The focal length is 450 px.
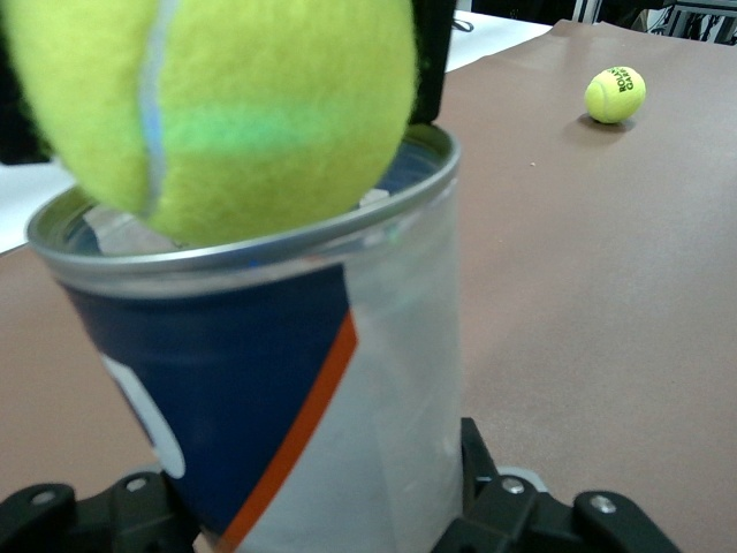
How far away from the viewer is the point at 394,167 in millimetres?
109

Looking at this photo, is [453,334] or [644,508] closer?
[453,334]

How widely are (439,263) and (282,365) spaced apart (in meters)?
0.03

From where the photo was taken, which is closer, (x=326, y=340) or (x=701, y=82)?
(x=326, y=340)

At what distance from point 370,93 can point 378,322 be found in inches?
1.51

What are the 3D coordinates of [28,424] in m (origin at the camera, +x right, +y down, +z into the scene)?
(-0.214, 0.089, 0.275)

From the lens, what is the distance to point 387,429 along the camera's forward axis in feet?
0.29

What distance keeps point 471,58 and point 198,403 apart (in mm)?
894

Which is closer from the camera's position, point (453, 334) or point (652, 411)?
point (453, 334)

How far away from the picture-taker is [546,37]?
91.0 centimetres

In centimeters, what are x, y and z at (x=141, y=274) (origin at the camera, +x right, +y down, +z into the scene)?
(-3.3, -0.1, 6.3)

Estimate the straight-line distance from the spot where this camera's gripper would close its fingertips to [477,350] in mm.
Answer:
170

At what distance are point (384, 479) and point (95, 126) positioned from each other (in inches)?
3.28

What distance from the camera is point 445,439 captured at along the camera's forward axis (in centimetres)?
10.4

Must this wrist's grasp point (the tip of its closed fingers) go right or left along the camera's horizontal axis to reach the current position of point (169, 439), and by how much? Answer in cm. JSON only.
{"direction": "left", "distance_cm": 2.7}

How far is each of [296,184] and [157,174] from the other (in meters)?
0.02

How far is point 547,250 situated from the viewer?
39.2cm

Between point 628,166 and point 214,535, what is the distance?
549 mm

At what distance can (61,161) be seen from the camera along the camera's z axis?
0.08 meters

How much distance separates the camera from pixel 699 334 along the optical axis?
31.6 centimetres

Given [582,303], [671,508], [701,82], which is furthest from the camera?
[701,82]

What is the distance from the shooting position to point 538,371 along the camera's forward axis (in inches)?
11.67

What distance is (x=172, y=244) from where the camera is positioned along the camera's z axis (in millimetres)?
92

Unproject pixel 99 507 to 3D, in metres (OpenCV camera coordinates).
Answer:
(-0.067, 0.056, 0.109)

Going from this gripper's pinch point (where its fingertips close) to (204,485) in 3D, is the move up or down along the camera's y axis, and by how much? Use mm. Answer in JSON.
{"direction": "up", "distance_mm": 22}

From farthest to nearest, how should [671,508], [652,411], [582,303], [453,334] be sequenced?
1. [582,303]
2. [652,411]
3. [671,508]
4. [453,334]

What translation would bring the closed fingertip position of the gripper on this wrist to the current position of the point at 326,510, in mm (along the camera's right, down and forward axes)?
(1, -16, -75)
